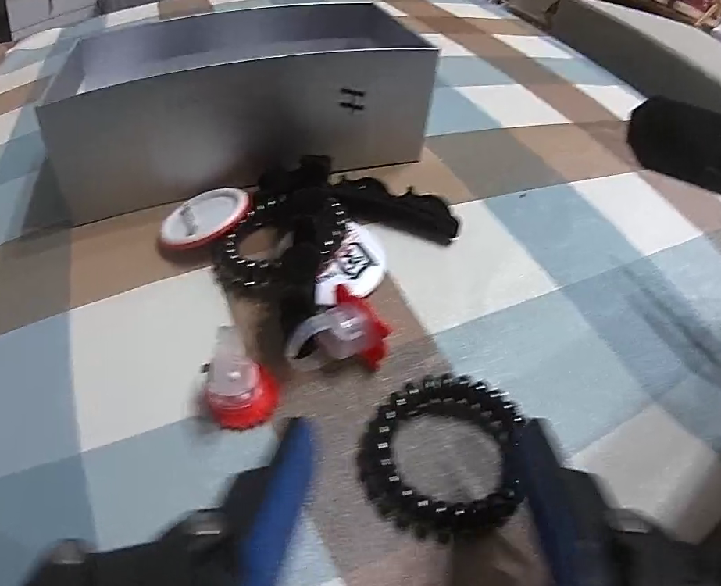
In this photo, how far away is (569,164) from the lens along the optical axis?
26.2cm

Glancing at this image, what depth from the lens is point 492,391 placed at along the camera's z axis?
0.15 m

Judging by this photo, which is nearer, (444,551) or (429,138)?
(444,551)

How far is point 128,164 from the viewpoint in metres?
0.19

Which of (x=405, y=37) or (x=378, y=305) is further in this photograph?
(x=405, y=37)

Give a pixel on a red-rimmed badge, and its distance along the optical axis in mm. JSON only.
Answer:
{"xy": [203, 219], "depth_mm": 194}

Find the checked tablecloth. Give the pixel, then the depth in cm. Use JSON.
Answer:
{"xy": [568, 239], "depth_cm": 21.3}

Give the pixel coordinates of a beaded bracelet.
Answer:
(277, 245)

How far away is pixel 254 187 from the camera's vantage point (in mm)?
223

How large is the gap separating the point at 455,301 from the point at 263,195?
9.3 centimetres

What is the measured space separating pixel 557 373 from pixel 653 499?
0.06 metres

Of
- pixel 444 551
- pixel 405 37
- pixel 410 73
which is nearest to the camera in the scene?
pixel 444 551

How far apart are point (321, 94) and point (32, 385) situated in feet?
0.55

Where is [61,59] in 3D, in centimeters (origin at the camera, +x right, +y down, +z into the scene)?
(-30.0, -22.8, 36.5)

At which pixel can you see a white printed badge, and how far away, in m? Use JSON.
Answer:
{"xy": [351, 271], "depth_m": 0.181}

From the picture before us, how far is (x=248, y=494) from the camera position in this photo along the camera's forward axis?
89 millimetres

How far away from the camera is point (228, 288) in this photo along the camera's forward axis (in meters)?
0.18

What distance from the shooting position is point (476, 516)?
121mm

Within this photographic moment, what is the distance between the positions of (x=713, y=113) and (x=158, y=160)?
203 millimetres

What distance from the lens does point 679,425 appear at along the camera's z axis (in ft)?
0.48

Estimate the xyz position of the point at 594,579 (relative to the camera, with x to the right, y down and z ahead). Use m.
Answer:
(0.037, 0.046, 0.061)
